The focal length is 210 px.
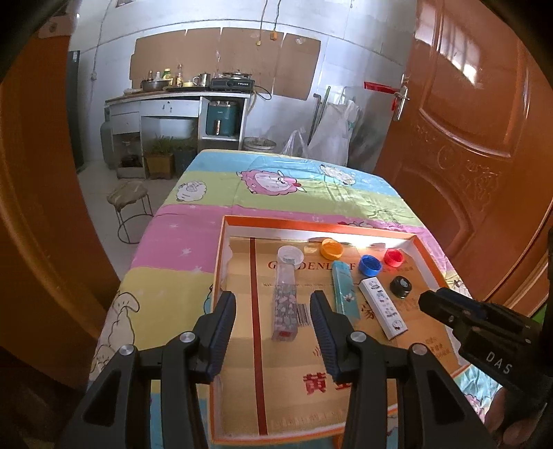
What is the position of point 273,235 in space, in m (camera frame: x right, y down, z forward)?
(-0.001, -0.008, 0.267)

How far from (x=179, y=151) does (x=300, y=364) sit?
5.783 ft

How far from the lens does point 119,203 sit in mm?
868

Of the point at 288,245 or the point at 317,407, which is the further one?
the point at 288,245

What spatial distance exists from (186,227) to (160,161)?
5.256ft

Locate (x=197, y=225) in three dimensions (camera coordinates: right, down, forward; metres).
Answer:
(-0.103, -0.021, 0.272)

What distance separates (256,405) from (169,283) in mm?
144

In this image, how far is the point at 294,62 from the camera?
1.388 metres

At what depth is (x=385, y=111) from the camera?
1188 mm

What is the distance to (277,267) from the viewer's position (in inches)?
8.41

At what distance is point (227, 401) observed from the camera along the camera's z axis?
4.96 inches

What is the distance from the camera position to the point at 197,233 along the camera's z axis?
10.24 inches

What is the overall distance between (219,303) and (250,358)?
83mm

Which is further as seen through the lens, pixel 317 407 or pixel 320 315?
pixel 317 407

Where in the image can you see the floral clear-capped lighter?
(286, 303)

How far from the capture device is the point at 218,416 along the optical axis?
110mm

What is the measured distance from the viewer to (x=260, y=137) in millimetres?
1841

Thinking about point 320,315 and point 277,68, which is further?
point 277,68
